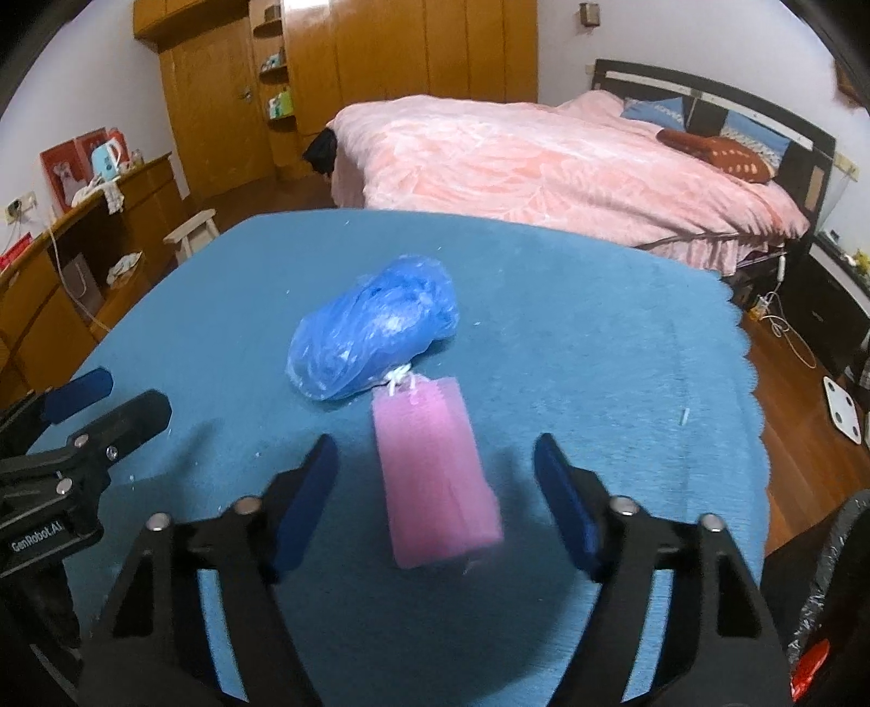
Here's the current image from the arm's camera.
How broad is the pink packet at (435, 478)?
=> 3.9 centimeters.
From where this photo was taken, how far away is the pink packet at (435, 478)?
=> 11.8 centimeters.
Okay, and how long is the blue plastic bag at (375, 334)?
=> 9.8 centimeters.
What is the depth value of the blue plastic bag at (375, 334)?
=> 14.8 centimeters.
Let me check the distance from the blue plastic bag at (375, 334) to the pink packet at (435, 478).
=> 6.8 centimeters.
